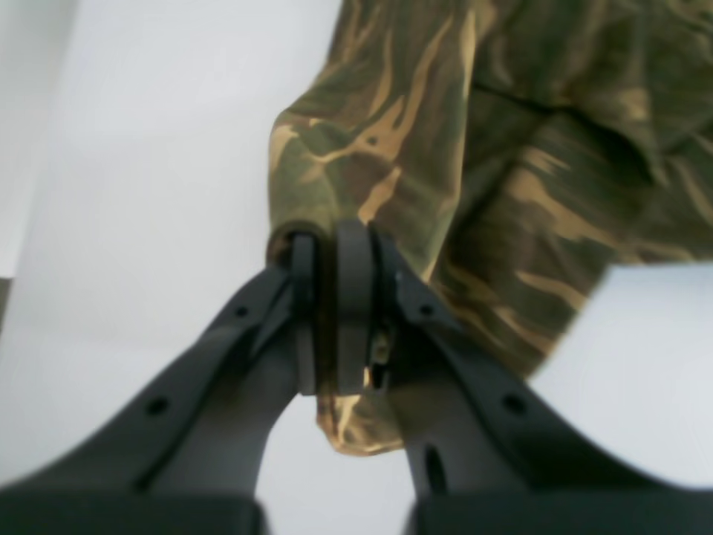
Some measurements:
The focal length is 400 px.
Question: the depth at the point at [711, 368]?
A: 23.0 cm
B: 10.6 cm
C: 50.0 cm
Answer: A

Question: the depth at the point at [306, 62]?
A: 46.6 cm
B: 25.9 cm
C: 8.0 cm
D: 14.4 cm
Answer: B

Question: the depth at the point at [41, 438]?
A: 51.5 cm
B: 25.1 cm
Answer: B

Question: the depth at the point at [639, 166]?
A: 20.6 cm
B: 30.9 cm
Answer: A

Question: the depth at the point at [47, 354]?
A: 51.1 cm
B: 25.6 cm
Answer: B

